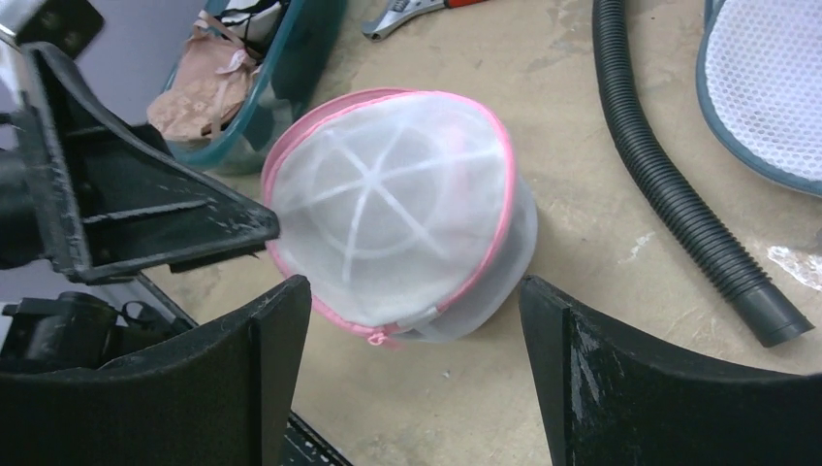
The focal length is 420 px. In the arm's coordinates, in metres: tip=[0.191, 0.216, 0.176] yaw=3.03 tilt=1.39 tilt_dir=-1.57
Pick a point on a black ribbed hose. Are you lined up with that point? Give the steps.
Black ribbed hose: at (772, 316)
Spot straight below the gripper: (549, 359)
Error right in the picture ≈ 0.120 m
Error up in the picture ≈ 0.006 m
Picture right, in the arm's axes = (cos(yaw), sin(yaw)) = (cos(3.03), sin(3.03)) = (-0.994, 0.111)
Picture up, in the arm's axes = (-sin(yaw), cos(yaw)) = (-0.111, -0.994)
Move = error right * picture right + error up * picture up = 0.120 * (-0.994, 0.111) + 0.006 * (-0.111, -0.994) = (-0.120, 0.007) m
Goal = tip + move = (0.191, 0.216) + (-0.120, 0.007) = (0.071, 0.223) m
Distance to move = sqrt((-0.120)^2 + 0.007^2) = 0.120 m
Lined up (within 0.02 m)? 0.120 >= 0.02, so no
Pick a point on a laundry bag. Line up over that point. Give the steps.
Laundry bag: at (397, 194)
Spot straight below the gripper: (549, 359)
Error right in the picture ≈ -0.040 m
Error up in the picture ≈ 0.075 m
Picture right, in the arm's axes = (cos(yaw), sin(yaw)) = (cos(3.03), sin(3.03)) = (-0.994, 0.111)
Picture up, in the arm's axes = (-sin(yaw), cos(yaw)) = (-0.111, -0.994)
Move = error right * picture right + error up * picture up = -0.040 * (-0.994, 0.111) + 0.075 * (-0.111, -0.994) = (0.031, -0.079) m
Goal = tip + move = (0.191, 0.216) + (0.031, -0.079) = (0.222, 0.137) m
Distance to move = sqrt(0.031^2 + (-0.079)^2) = 0.085 m
Lined up to begin with (within 0.02 m)? 0.085 >= 0.02, so no
